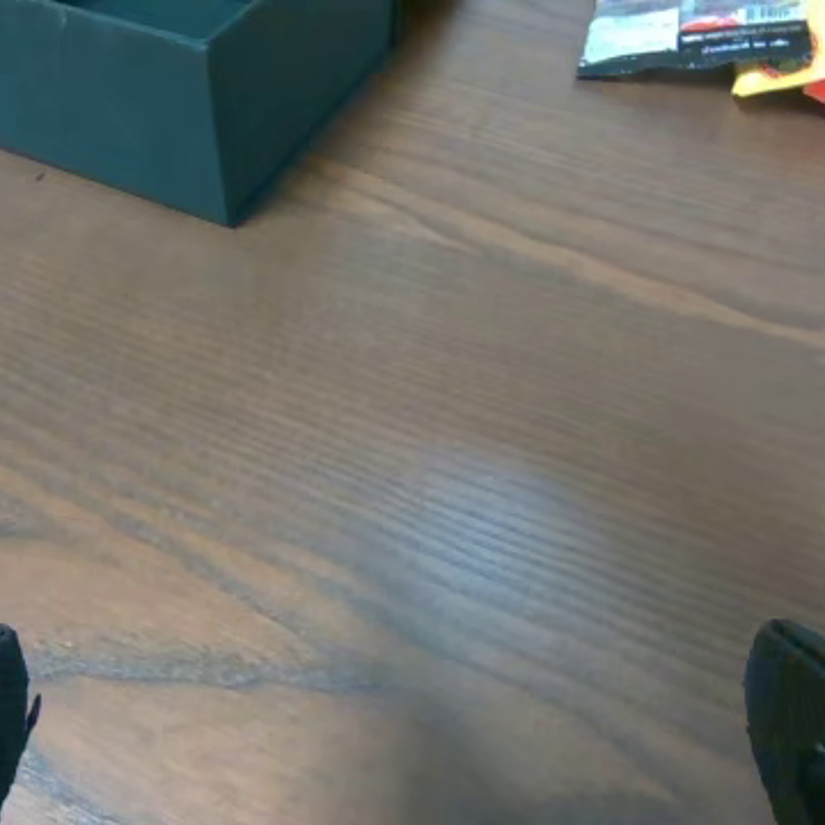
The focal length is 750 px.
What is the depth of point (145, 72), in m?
0.266
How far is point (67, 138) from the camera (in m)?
0.313
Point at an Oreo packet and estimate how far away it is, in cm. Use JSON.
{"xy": [741, 37], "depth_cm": 38.0}
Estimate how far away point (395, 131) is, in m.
0.363
